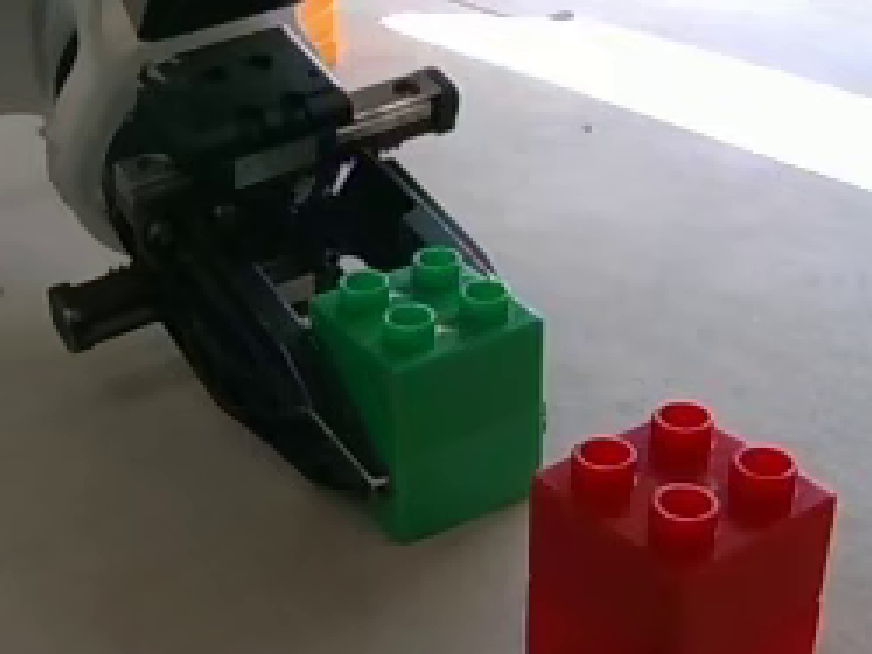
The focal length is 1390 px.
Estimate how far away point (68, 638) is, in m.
0.24
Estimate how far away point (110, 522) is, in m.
0.27
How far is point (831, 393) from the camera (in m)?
0.29
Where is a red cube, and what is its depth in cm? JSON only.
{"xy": [674, 575], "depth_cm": 18.5}
